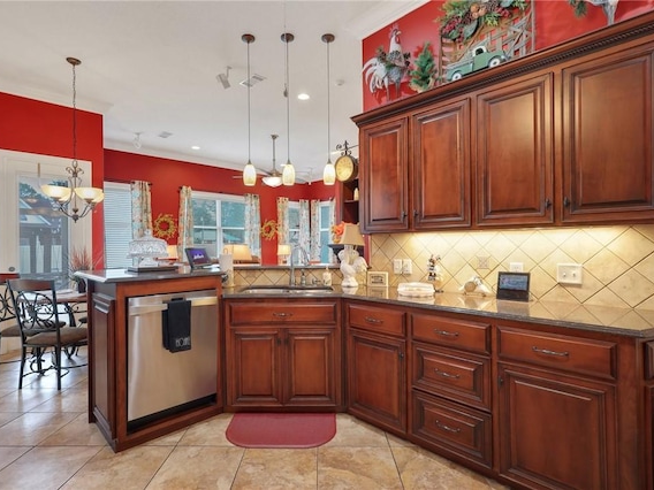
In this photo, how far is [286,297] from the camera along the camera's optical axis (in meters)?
2.81

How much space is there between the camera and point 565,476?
178 centimetres

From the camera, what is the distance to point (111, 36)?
3485 millimetres

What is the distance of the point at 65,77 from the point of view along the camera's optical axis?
433 centimetres

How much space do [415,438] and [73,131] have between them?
5486mm

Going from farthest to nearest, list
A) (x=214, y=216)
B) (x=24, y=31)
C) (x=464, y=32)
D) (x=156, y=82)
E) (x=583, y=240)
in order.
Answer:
(x=214, y=216) → (x=156, y=82) → (x=24, y=31) → (x=464, y=32) → (x=583, y=240)

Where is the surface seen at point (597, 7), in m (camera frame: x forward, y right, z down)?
(2.16, 1.52, -1.34)

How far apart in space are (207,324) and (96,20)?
2.83 m

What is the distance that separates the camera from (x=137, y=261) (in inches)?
110

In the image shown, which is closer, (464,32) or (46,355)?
(464,32)

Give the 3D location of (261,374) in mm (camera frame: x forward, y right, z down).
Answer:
(2852, -497, 986)

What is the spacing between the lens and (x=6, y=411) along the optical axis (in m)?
2.93

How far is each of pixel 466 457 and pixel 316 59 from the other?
12.4ft

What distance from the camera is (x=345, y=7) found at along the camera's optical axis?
317 centimetres

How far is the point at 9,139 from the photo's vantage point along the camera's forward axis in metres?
4.48

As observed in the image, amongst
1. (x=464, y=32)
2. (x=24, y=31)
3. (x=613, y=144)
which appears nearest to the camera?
(x=613, y=144)

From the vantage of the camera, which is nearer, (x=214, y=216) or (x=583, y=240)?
(x=583, y=240)

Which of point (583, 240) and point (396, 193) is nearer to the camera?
point (583, 240)

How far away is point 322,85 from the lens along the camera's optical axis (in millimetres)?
4649

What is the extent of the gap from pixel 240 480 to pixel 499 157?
2.40m

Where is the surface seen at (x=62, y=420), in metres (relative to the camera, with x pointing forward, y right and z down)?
(2.79, -2.00, 1.33)

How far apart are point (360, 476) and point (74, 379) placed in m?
3.16

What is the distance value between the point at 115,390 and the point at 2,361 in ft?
9.71
